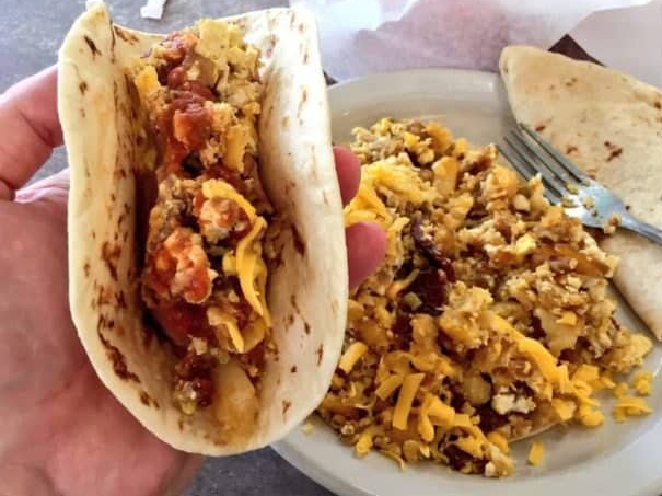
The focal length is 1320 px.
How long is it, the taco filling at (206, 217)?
13.7 centimeters
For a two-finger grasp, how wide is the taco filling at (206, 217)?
4.2 centimeters
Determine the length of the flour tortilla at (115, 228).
14.2 centimeters
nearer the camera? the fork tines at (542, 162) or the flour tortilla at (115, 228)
The flour tortilla
